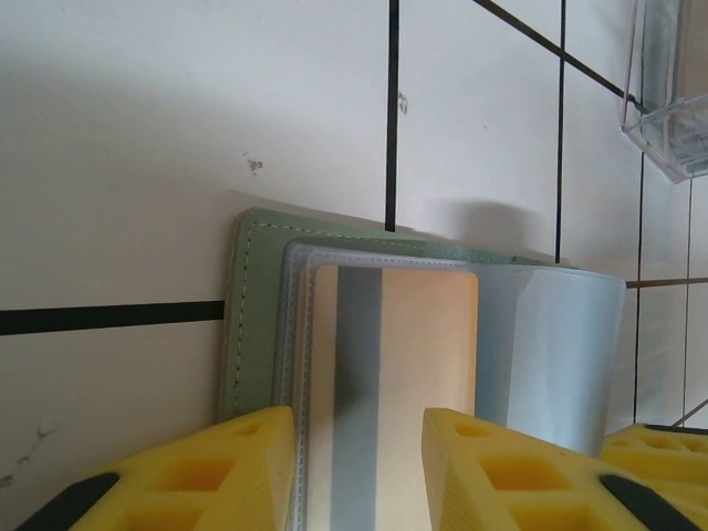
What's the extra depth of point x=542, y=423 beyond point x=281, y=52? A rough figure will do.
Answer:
30 mm
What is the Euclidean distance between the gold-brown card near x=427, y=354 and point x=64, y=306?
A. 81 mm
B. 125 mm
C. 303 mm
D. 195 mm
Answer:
A
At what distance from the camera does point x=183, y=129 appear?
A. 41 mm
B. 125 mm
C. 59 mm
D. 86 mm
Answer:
D
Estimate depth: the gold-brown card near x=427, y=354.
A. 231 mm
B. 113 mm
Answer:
B
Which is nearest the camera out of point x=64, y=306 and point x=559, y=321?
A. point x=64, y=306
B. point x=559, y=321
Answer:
A
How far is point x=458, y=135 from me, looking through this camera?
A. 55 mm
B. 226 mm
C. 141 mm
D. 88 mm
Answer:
C
